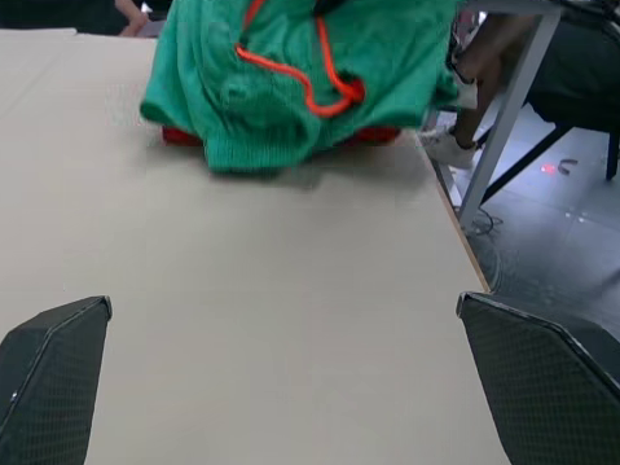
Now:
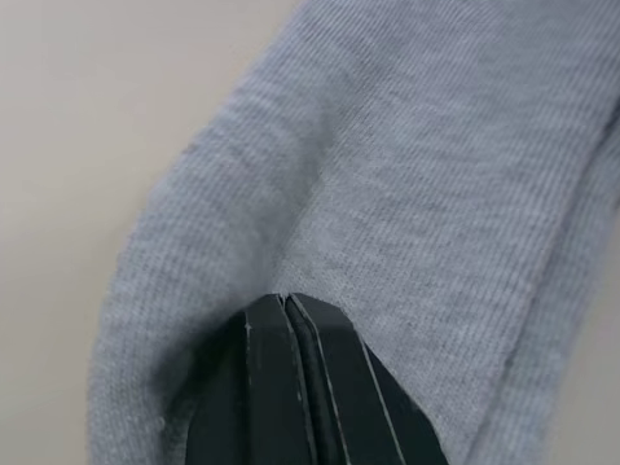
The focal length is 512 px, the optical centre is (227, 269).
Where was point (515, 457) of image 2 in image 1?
out of view
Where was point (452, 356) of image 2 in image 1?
out of view
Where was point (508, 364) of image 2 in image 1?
out of view
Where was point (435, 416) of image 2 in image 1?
out of view
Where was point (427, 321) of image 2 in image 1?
out of view
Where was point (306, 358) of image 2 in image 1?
out of view
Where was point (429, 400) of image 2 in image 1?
out of view
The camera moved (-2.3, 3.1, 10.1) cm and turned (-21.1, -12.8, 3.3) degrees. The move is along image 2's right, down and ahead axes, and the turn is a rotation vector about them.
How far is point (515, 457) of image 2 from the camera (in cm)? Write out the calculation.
Same point in image 1: out of view, so can't triangulate
Depth ~ 7.5 cm
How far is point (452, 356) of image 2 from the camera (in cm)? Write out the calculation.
Same point in image 1: out of view, so can't triangulate
Depth ~ 8.1 cm
